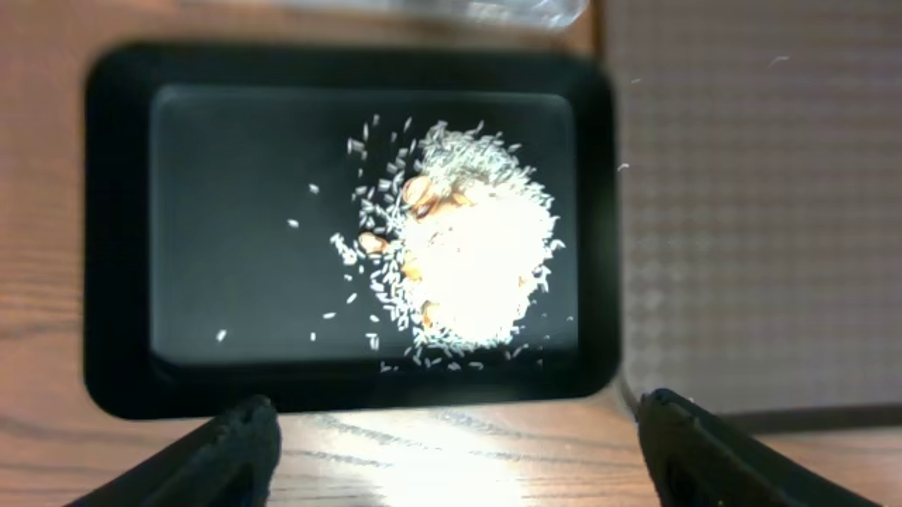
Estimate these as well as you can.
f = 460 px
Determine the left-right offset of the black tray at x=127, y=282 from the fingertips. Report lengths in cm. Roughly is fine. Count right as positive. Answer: -17
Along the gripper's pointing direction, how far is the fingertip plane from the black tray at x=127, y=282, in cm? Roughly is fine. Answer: 14
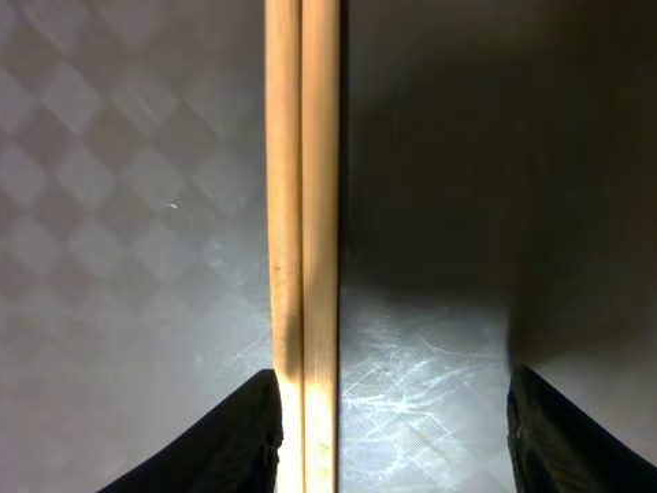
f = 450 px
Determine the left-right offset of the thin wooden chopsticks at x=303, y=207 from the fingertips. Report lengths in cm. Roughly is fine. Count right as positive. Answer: -2
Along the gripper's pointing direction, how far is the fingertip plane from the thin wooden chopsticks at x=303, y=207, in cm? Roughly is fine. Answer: 2
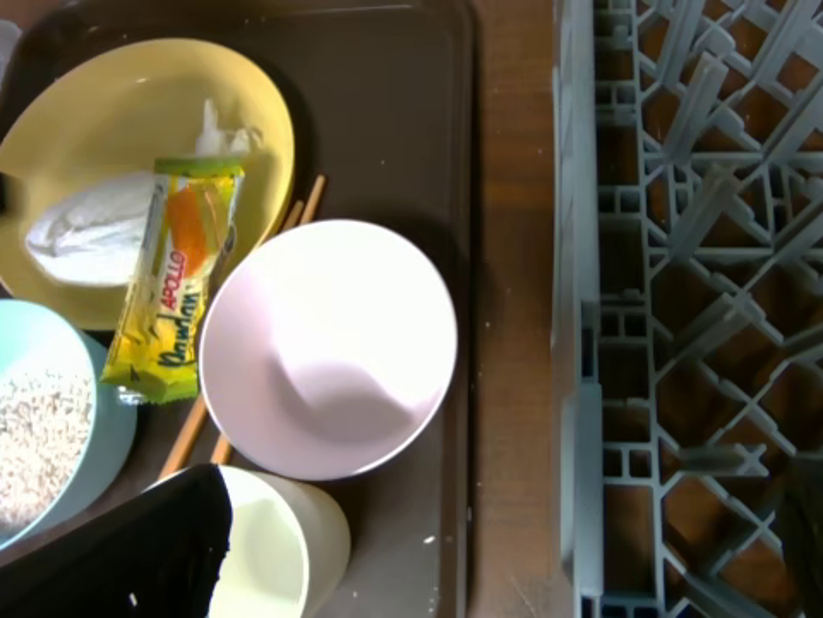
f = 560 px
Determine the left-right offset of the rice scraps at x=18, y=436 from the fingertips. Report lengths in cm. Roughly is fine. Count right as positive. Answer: -24
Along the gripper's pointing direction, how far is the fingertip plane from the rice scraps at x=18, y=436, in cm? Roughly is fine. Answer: 16
